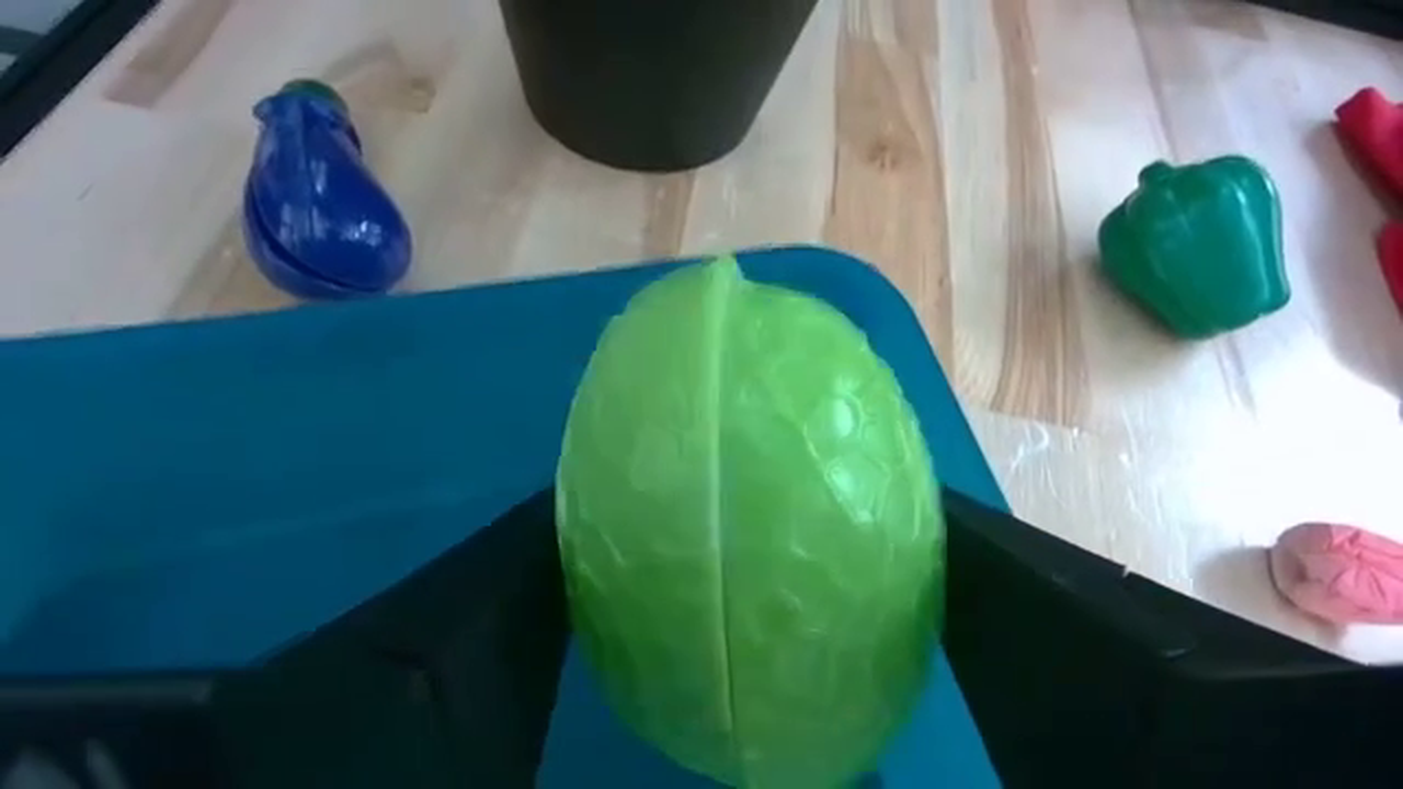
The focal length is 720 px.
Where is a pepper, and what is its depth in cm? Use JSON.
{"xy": [1195, 242], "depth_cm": 20.7}
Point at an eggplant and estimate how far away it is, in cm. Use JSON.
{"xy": [325, 202], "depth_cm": 17.0}
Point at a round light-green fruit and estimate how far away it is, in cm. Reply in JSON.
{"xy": [746, 527], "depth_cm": 7.3}
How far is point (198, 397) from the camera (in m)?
0.118
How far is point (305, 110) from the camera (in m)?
0.184
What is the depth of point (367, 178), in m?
0.179
